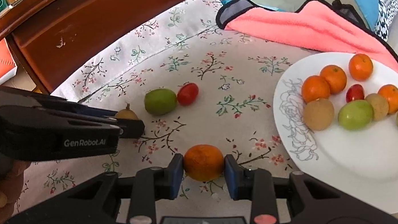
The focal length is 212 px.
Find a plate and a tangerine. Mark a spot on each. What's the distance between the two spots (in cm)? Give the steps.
Plate: at (361, 168), depth ≈ 14.0 cm
Tangerine: at (204, 161), depth ≈ 13.2 cm
Gap across the image ≈ 13.8 cm
Depth gap = 14.0 − 13.2 = 0.8 cm
Straight-line distance = √(gap across the image² + depth gap²) = √(13.8² + 0.8²) = 13.8 cm
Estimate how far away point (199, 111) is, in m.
0.223
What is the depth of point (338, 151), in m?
0.157
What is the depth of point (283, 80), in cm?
21.3
